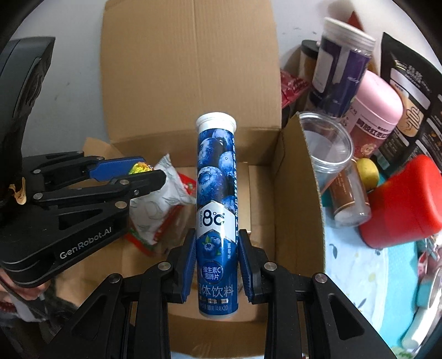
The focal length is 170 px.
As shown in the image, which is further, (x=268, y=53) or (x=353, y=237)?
(x=353, y=237)

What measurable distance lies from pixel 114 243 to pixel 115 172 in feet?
0.459

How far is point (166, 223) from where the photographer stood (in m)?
0.222

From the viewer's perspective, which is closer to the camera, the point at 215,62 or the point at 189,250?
the point at 189,250

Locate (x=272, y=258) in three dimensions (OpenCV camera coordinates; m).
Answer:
(0.070, 0.090, 0.198)

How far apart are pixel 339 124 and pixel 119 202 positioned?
231mm

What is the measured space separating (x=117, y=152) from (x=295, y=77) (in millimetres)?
277

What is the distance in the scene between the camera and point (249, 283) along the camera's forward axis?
0.068 m

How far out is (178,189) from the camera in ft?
0.654

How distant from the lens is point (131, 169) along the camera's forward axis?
142 mm

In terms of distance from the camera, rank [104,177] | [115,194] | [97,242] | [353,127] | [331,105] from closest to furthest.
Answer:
1. [97,242]
2. [115,194]
3. [104,177]
4. [331,105]
5. [353,127]

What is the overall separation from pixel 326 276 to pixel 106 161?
0.564 ft

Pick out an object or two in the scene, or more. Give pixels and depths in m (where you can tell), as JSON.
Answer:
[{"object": "white printed pouch", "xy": [163, 193], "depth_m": 0.189}, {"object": "open cardboard box", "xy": [298, 177], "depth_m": 0.139}, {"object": "red canister", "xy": [403, 202]}, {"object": "blue tablet tube", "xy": [217, 193], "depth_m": 0.103}, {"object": "clear plastic cup", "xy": [329, 143]}, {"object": "pink-lidded jar", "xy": [373, 119]}]

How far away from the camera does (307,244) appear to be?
0.376 ft

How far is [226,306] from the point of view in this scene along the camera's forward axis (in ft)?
0.279

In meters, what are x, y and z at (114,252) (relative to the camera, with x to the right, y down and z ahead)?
(-0.154, 0.095, 0.206)

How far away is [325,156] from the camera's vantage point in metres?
0.158

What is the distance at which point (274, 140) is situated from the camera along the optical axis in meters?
0.190
